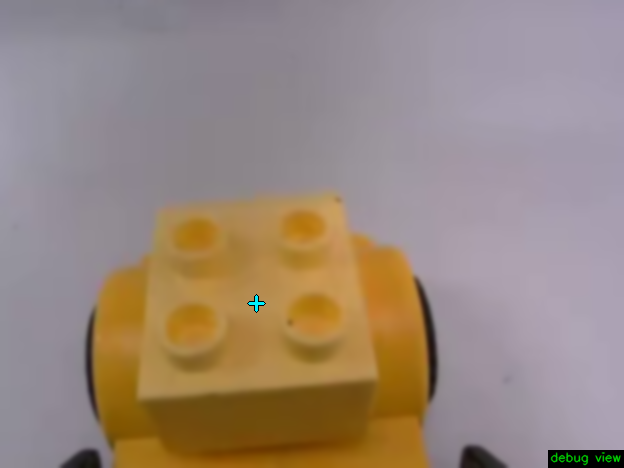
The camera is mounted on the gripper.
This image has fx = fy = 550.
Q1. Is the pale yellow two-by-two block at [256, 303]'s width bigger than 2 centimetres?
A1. yes

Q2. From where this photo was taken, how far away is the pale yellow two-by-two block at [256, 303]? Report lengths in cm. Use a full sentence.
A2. The camera is separated from the pale yellow two-by-two block at [256, 303] by 8.3 centimetres.

